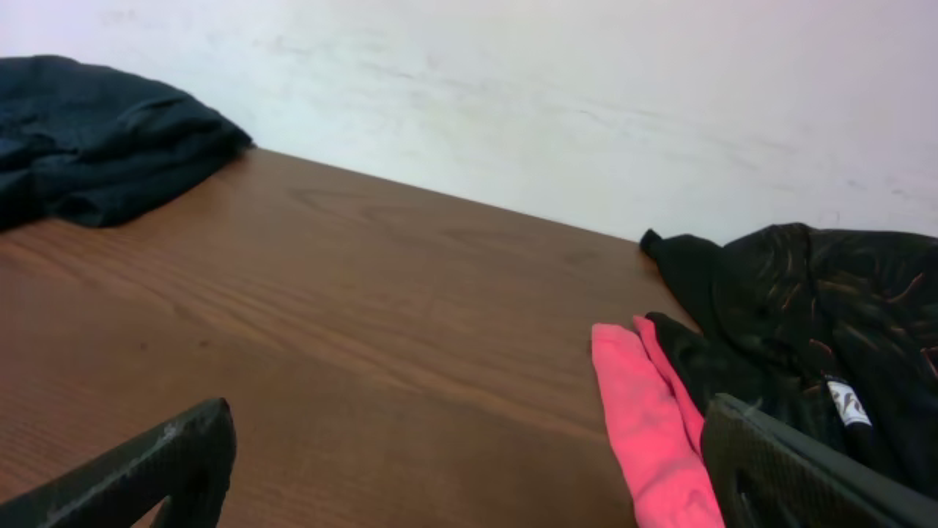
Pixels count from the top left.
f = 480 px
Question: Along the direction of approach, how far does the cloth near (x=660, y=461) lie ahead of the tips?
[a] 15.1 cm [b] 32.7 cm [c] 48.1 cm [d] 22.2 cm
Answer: [a] 15.1 cm

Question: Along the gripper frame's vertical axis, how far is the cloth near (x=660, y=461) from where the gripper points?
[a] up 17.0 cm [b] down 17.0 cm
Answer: [b] down 17.0 cm

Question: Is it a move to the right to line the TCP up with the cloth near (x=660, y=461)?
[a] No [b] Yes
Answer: [b] Yes

